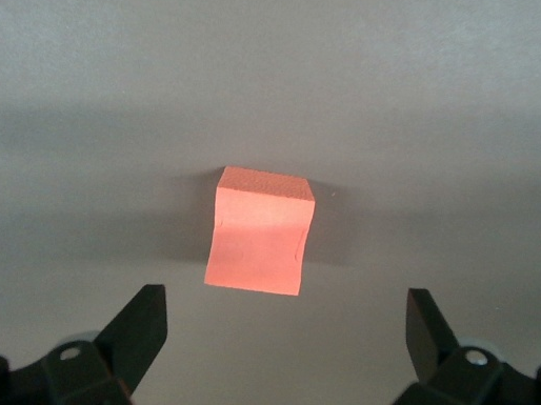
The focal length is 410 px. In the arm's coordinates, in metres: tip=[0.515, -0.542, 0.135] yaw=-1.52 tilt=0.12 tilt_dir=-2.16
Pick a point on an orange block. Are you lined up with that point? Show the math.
Orange block: pixel (259, 231)
Where the gripper would land: (282, 241)
Error right in the picture ≈ -0.014 m
Error up in the picture ≈ 0.007 m
Picture right, in the arm's axes = (cos(yaw), sin(yaw)) = (cos(-1.52), sin(-1.52)) = (0.051, -0.999)
Picture up, in the arm's axes = (-sin(yaw), cos(yaw)) = (0.999, 0.051)
Move = error right × picture right + error up × picture up = -0.014 × (0.051, -0.999) + 0.007 × (0.999, 0.051) = (0.006, 0.014) m
Target = tip + move = (0.515, -0.542) + (0.006, 0.014) = (0.521, -0.528) m
Distance to move = √(0.006² + 0.014²) = 0.015 m
Lined up (within 0.02 m)? 0.015 < 0.02, so yes
